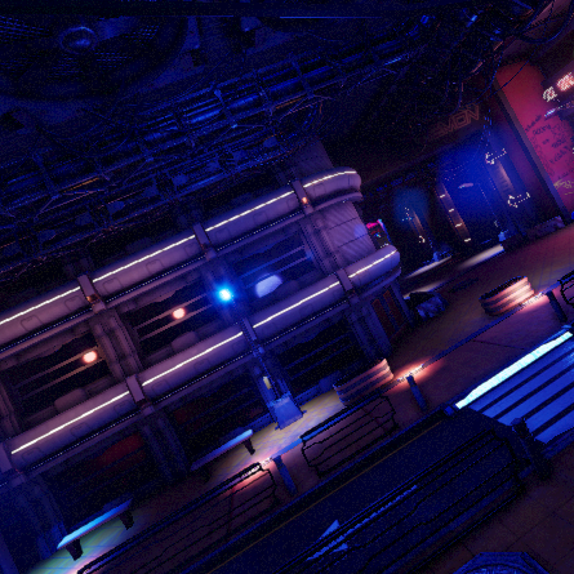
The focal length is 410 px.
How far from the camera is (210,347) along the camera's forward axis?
60.0 ft

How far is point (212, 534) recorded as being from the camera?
40.4 feet

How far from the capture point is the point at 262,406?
1962 cm

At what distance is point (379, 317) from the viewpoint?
2060 cm

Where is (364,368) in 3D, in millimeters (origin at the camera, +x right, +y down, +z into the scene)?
(3166, 3164, 16577)

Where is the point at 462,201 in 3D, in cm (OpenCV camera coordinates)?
(1719, -832, 3793)

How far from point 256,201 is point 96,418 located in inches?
428

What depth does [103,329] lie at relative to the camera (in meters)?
18.7

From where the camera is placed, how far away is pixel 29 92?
988cm

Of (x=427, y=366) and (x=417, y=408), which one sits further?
(x=427, y=366)

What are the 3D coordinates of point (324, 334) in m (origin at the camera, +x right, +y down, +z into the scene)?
(1.90, 2.20, 19.96)

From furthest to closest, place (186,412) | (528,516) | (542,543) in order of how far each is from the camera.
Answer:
(186,412), (528,516), (542,543)

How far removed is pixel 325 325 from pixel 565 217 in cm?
2055

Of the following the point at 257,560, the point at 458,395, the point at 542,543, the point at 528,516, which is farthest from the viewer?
the point at 458,395

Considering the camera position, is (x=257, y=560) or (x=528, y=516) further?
(x=257, y=560)

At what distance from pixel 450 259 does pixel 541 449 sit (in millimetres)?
35977

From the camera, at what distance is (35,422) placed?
1870cm

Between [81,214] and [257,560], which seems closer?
[257,560]

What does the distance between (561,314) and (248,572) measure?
1141 centimetres

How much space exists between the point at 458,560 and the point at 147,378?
14059mm

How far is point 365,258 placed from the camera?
19.4 meters

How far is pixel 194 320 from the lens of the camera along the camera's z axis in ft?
64.1

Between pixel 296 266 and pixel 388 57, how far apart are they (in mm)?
10382
